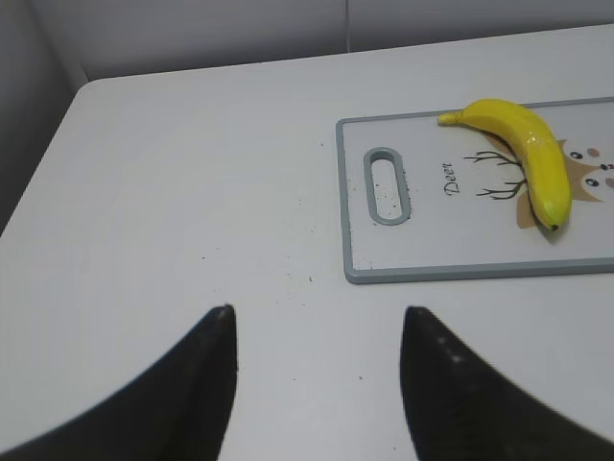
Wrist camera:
Question: Need the farther of the surface at [388, 15] and the surface at [264, 221] from the camera. Tell me briefly.
Answer: The surface at [388, 15] is deeper.

Question: How far away from the viewer does the board seen at [432, 250] sit? Tell me briefly.
Answer: 41.3 cm from the camera.

Question: Who's farther from the camera here, the surface at [379, 386] or the surface at [608, 217]? Tell me briefly.
Answer: The surface at [608, 217] is further away.

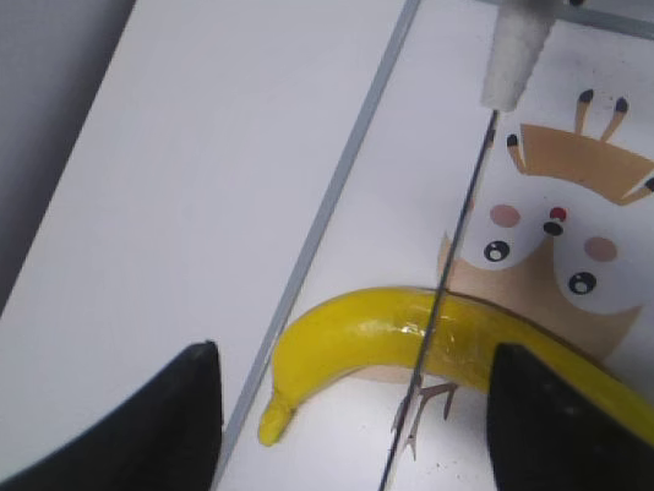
Question: Need the farther of the surface at [151, 159] and the surface at [414, 243] from the camera. Tell me briefly.
Answer: The surface at [151, 159] is deeper.

Question: How far away from the viewer does the thin blade seen at [454, 249] sit? Tell me briefly.
Answer: 28.1 cm from the camera.

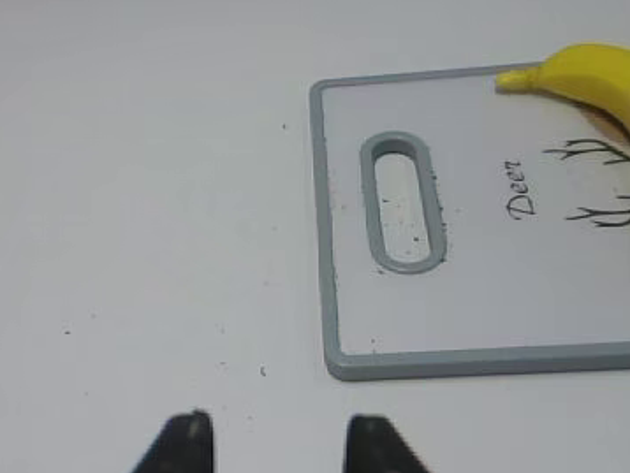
Question: Need the farther of the surface at [197, 16] and the board seen at [468, 313] from the camera. Tell me briefly.
Answer: The surface at [197, 16] is deeper.

Question: How far away from the viewer does the surface at [569, 116] sit? Tell me briefly.
Answer: 51.9 cm from the camera.

